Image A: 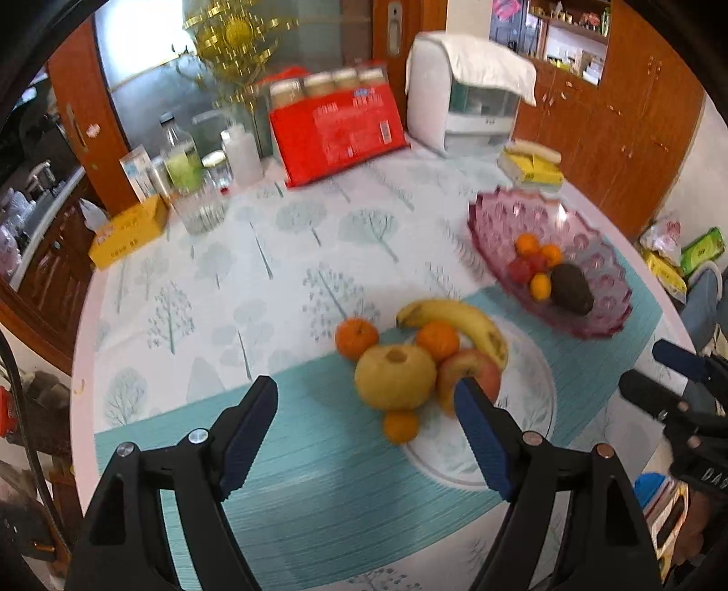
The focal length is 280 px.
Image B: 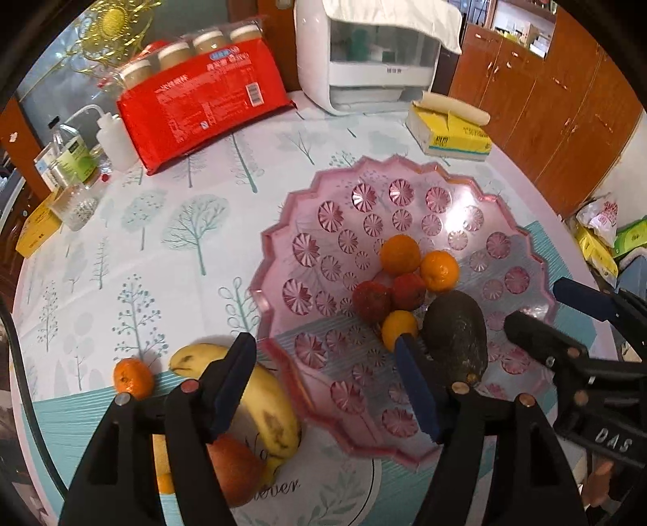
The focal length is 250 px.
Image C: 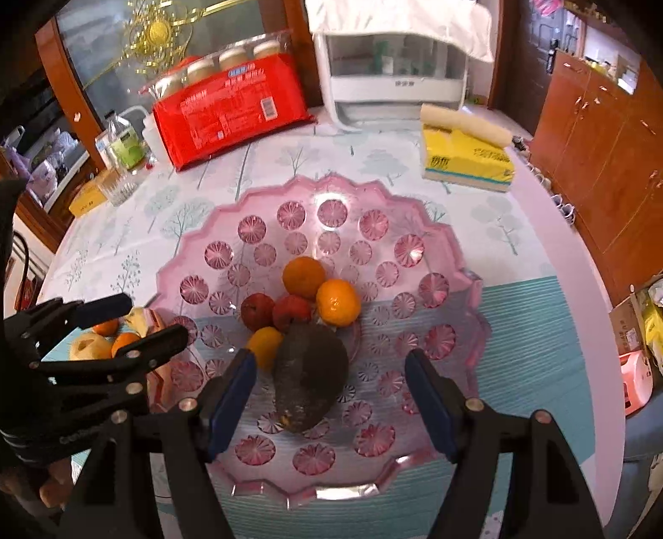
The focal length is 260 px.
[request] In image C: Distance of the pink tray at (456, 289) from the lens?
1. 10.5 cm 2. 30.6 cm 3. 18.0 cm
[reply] 3
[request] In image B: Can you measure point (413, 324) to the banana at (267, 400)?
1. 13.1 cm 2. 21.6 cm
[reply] 1
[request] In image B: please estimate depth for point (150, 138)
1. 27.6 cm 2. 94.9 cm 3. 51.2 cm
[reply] 1
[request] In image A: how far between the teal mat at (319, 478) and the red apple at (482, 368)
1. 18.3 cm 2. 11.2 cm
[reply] 1
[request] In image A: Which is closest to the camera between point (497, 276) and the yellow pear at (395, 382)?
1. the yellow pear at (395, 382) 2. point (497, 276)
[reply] 1
